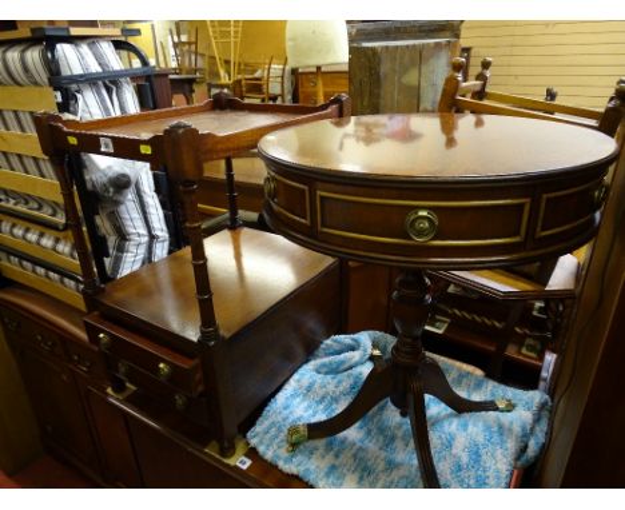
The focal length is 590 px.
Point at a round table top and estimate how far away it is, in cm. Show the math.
Position in the image: (438, 146)
Opposite edges: (259, 146), (614, 146)
Size in pixels = 614 - 259 = 355 px
Actual size ≈ 51.0 cm
Depth = focal length × actual size / size in pixels = 590 × 51.0 / 355 = 84.8 cm
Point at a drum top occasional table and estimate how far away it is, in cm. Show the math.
Position in the image: (430, 220)
Opposite edges: (289, 434), (580, 127)
Size in pixels = √((580 - 289)² + (434 - 127)²) = 423 px
Actual size ≈ 56.3 cm
Depth = focal length × actual size / size in pixels = 590 × 56.3 / 423 = 78.5 cm
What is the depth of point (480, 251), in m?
0.762
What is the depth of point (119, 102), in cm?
134.4
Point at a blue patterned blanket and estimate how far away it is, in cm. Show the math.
Position in the image: (391, 433)
Opposite edges: (261, 417), (544, 438)
Size in pixels = √((544 - 261)² + (438 - 417)²) = 284 px
Actual size ≈ 53.0 cm
Depth = focal length × actual size / size in pixels = 590 × 53.0 / 284 = 110.1 cm
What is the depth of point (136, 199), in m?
1.367
